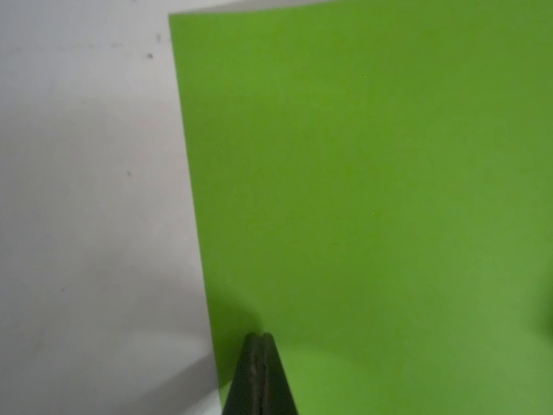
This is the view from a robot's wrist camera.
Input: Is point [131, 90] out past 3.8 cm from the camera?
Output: yes
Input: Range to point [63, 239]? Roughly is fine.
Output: 7 cm
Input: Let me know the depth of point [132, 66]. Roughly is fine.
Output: 7 cm
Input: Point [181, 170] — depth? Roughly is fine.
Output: 8 cm
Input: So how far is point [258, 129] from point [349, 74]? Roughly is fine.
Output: 3 cm
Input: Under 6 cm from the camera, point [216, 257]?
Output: no
